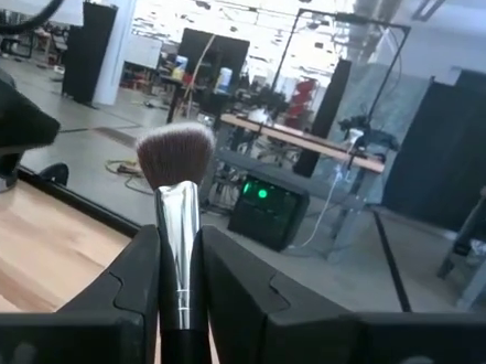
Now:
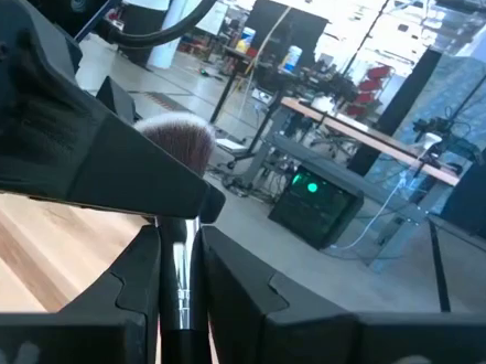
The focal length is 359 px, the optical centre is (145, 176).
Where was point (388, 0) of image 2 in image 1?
[296, 21]
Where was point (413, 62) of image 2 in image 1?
[332, 73]
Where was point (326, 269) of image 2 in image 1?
[288, 268]
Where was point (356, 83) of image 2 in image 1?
[288, 97]
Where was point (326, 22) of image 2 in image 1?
[249, 44]
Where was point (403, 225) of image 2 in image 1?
[348, 216]
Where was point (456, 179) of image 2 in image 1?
[382, 166]
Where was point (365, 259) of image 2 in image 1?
[322, 253]
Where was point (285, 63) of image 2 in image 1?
[219, 84]
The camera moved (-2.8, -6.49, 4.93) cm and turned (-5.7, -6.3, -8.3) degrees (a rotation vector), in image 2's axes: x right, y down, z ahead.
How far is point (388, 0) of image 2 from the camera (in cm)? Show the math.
In image 1: (296, 21)
Lens distortion: small
Without the rotation = (296, 21) rotated by (5.7, 6.3, 8.3) degrees = (380, -5)
Parallax in x = 380 - 388 = -8 px, too small to triangulate
Depth ≈ 301.2 cm
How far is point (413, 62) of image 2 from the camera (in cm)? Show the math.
In image 1: (332, 73)
Lens distortion: small
Without the rotation = (332, 73) rotated by (5.7, 6.3, 8.3) degrees = (410, 59)
Parallax in x = 410 - 413 = -3 px, too small to triangulate
Depth ≈ 308.5 cm
